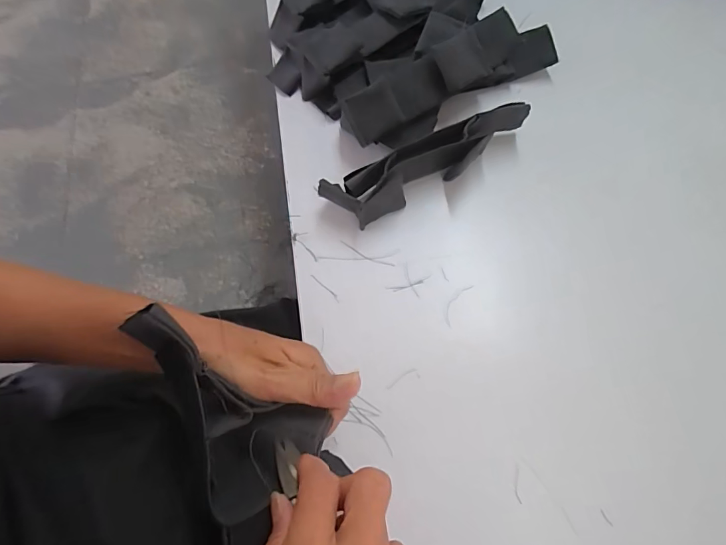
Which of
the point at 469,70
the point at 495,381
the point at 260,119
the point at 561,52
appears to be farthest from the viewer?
the point at 260,119

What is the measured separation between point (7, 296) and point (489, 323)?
1.115ft

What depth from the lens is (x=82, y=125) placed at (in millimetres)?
1601

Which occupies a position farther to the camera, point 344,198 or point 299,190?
point 299,190

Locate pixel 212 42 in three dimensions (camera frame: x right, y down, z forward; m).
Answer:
(-0.565, -0.875, 1.659)

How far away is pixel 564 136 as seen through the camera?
435 mm

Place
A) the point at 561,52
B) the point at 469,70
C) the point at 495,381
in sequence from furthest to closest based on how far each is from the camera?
the point at 561,52 → the point at 469,70 → the point at 495,381

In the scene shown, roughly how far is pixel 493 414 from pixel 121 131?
1.674m

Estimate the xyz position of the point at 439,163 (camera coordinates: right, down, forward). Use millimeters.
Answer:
(73, -102, 398)

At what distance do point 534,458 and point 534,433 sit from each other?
20 millimetres

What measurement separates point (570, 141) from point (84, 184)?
63.67 inches

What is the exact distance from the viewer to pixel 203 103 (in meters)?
1.579

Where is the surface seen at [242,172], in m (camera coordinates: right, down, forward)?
(-0.393, -0.328, 1.428)

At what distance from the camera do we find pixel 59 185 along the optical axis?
5.112 ft

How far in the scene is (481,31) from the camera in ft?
1.377

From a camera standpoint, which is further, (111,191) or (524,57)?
(111,191)

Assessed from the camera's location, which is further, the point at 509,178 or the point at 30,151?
the point at 30,151

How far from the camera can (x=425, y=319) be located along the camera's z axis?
36.9 centimetres

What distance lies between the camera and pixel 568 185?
430 millimetres

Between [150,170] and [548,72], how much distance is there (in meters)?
1.406

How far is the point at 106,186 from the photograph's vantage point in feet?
4.942

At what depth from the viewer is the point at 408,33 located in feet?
1.440

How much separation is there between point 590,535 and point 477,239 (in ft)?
0.819
